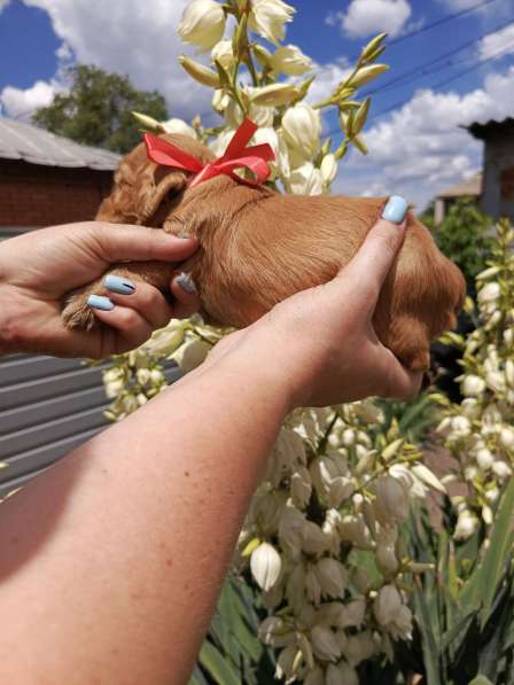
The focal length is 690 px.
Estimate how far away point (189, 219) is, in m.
0.42
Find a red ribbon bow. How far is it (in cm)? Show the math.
Position in the image: (218, 165)
Opposite edges: (148, 155), (273, 158)
Apparent size = √((273 - 148)² + (158 - 155)²) = 125 px
Physical size ≈ 7.5 cm
Distance = focal length · physical size / apparent size = 690 · 7.5 / 125 = 41.4 cm
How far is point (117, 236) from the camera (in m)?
0.43
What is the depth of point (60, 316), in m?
0.48
